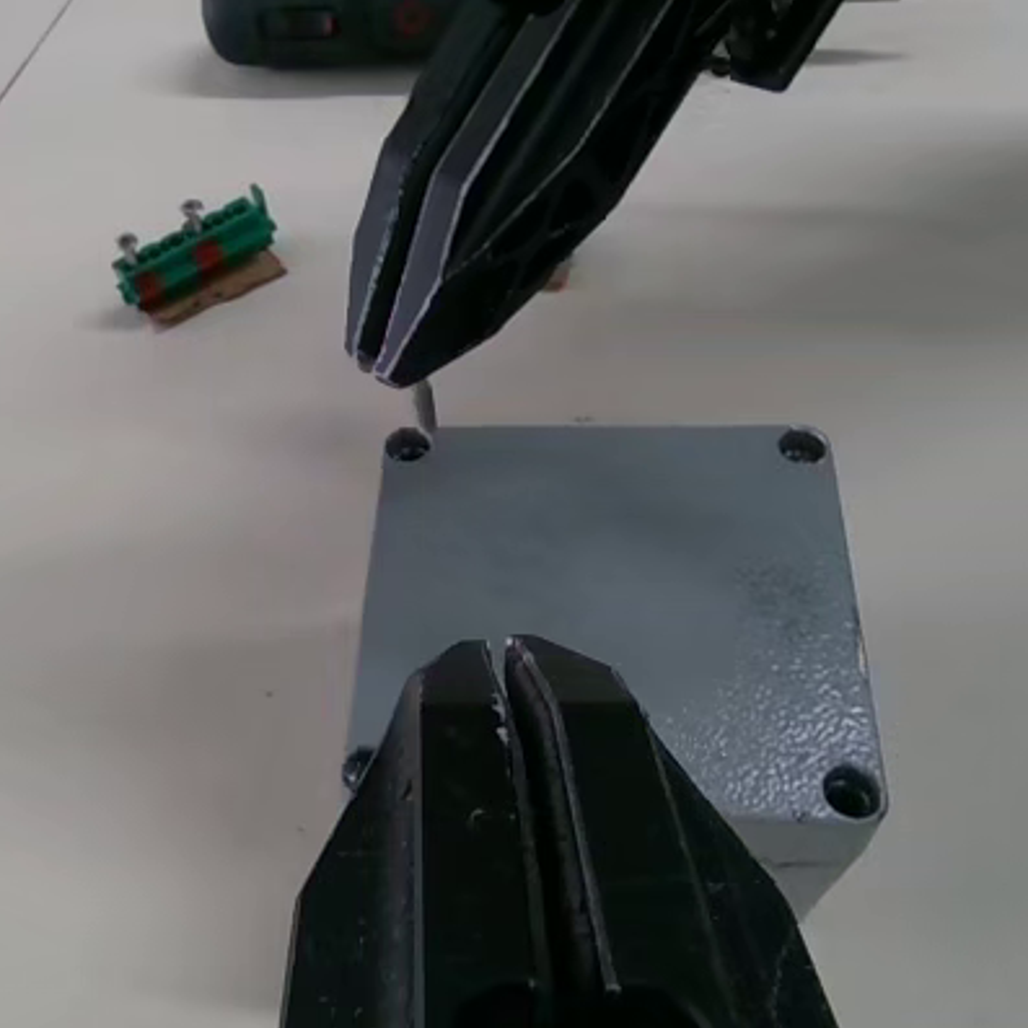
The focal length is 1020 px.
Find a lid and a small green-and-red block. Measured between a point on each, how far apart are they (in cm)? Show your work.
Lid: pixel (630, 596), depth ≈ 14.8 cm
Small green-and-red block: pixel (198, 249), depth ≈ 29.3 cm
Offset across the image ≈ 13.5 cm
Depth offset = 29.3 - 14.8 = 14.5 cm
Distance = √(offset across the image² + depth offset²) = √(13.5² + 14.5²) = 19.8 cm
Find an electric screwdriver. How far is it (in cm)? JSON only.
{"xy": [317, 16], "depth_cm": 33.0}
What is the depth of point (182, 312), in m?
0.30
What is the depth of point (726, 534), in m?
0.15
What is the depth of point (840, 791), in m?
0.13
